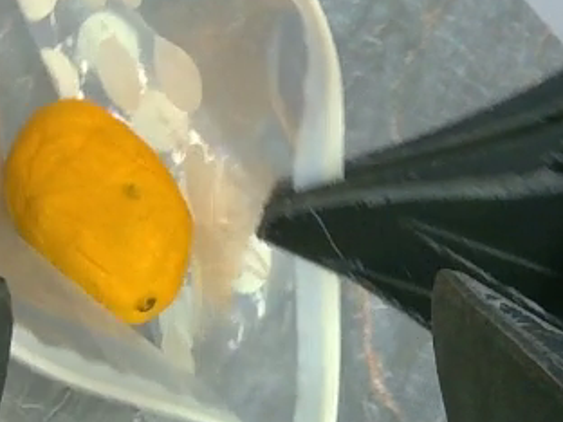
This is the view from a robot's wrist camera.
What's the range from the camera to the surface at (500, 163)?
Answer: Somewhere near 17.3cm.
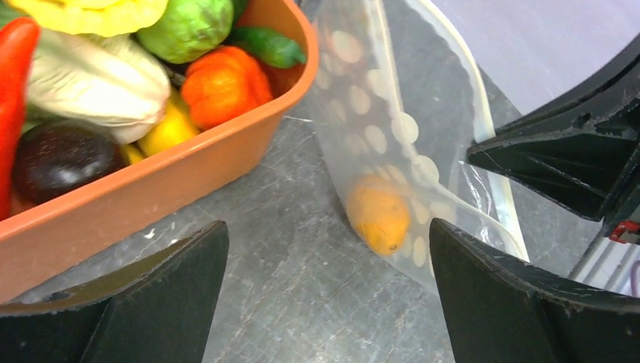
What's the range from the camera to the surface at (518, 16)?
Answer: Somewhere near 57.8cm.
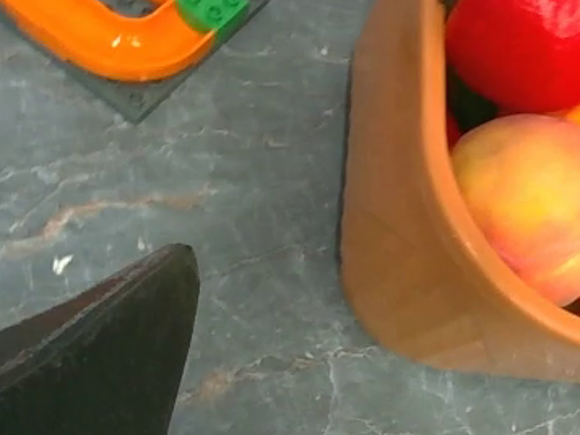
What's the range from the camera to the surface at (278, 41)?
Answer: Somewhere near 44.9cm.
